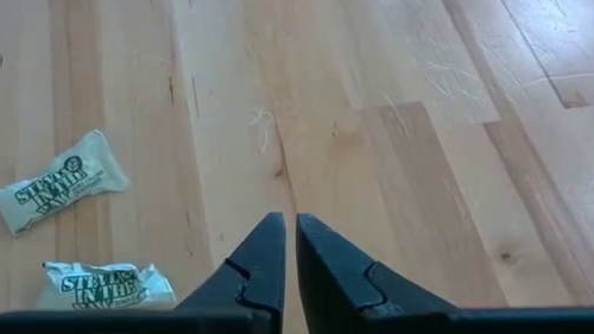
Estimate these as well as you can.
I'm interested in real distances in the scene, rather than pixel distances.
Find the distance between the point at x=337, y=98 and the point at x=408, y=251. -> Estimated: 9.1 cm.
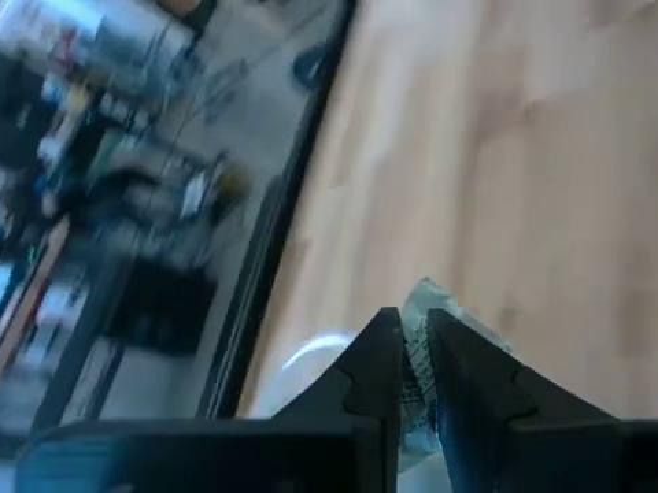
Find the distance between the point at x=383, y=343 and the point at x=547, y=145. -> Estimated: 24.3 cm.
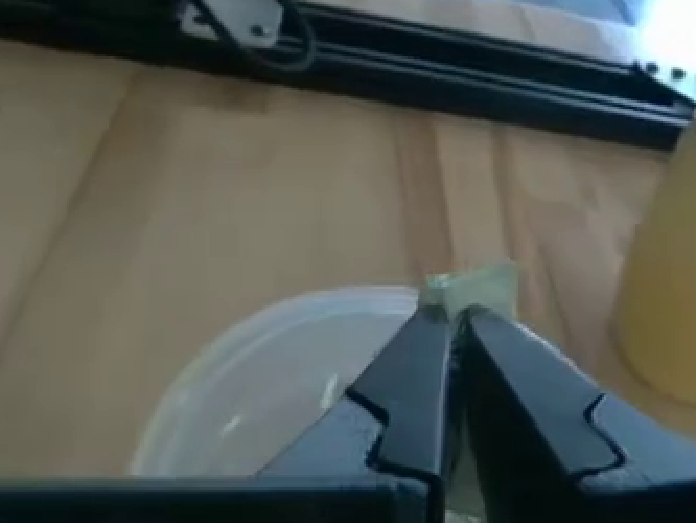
Find the distance between the point at x=408, y=218 and the point at x=550, y=492. -> Estimated: 25.9 cm.
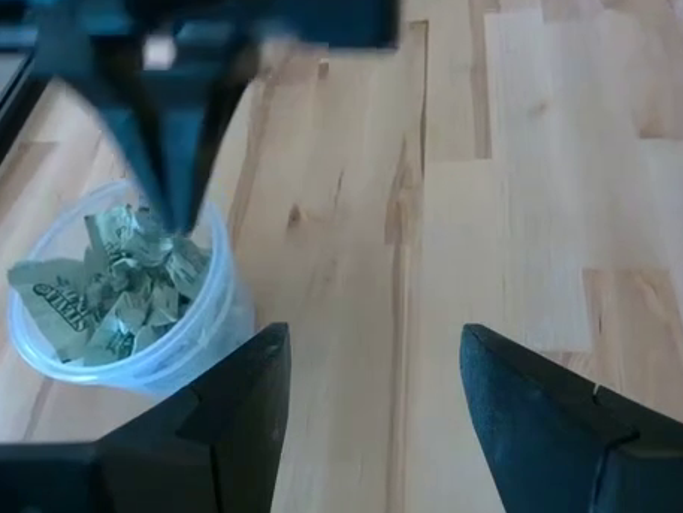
Find the distance between the point at x=117, y=274 and the point at x=649, y=302. -> Estimated: 26.5 cm.
